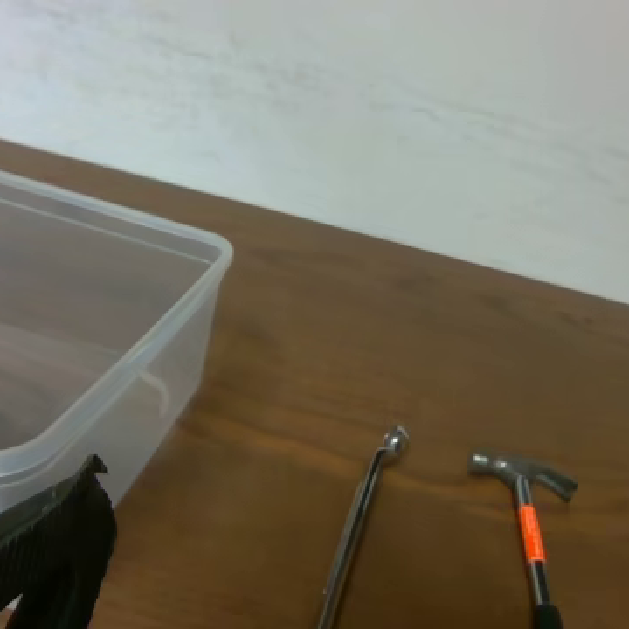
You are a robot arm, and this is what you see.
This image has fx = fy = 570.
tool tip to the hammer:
28.2 centimeters
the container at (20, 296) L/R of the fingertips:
left
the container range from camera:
34.4 centimeters
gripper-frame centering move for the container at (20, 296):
left 22.0 centimeters, then down 6.3 centimeters
